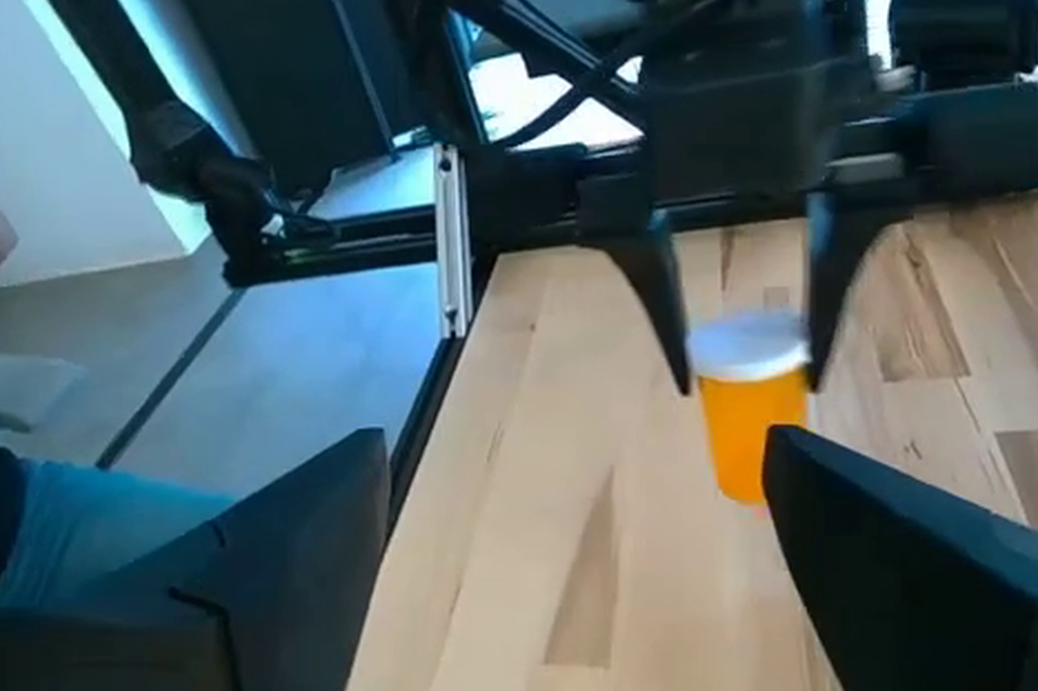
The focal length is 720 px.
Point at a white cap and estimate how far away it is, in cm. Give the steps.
Position in the image: (750, 345)
Opposite edges: (693, 358), (804, 335)
Apparent span = sqrt((804 - 693)^2 + (358 - 335)^2) = 113 px
Real span: about 4.1 cm
Distance = focal length * real span / apparent span = 720 * 4.1 / 113 = 26.1 cm
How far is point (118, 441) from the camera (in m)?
1.908
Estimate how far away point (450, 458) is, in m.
0.439
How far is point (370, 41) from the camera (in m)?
2.534
